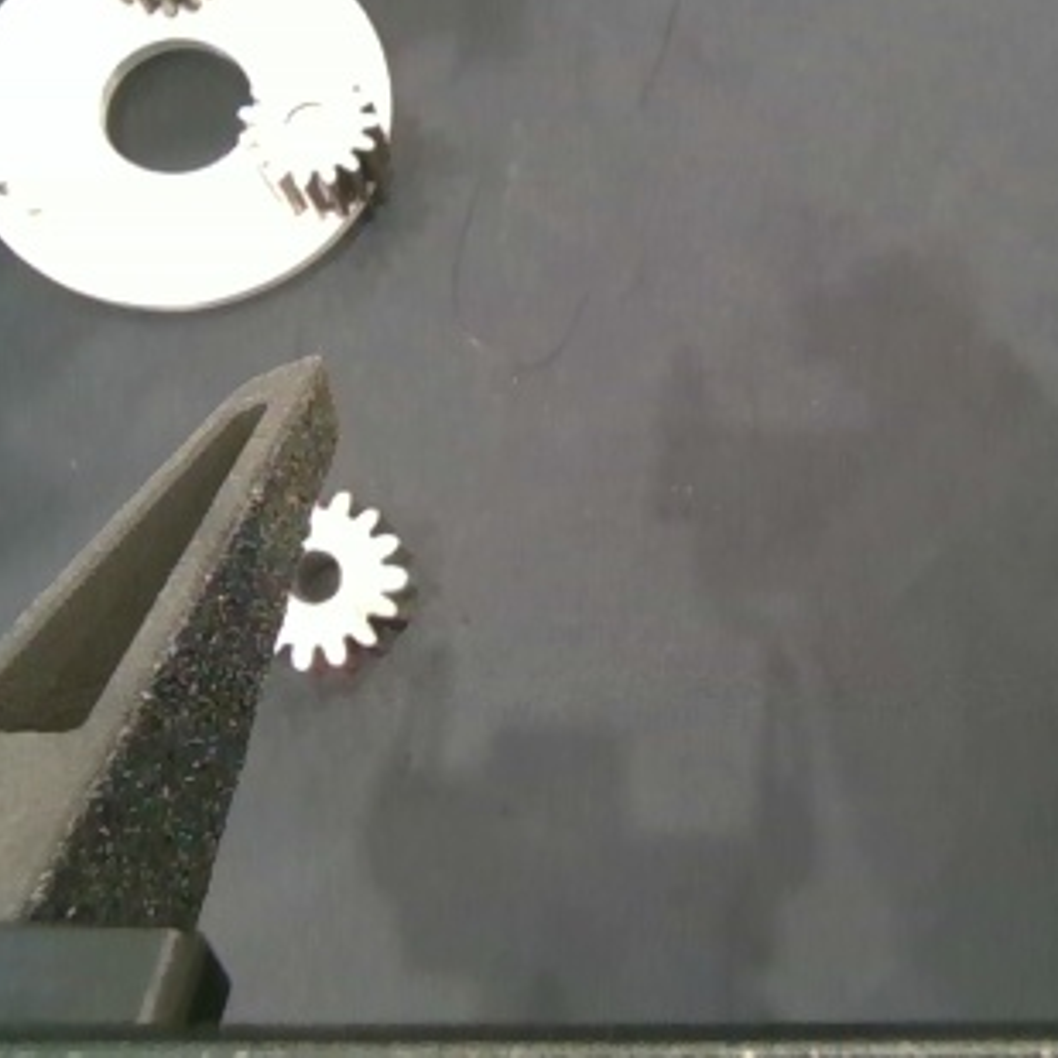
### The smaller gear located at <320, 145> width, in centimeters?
~4.0 centimeters

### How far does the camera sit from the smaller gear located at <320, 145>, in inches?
~13.4 inches

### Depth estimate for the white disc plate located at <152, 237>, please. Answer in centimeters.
~35.4 centimeters

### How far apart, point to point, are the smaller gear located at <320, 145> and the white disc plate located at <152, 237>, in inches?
~2.6 inches

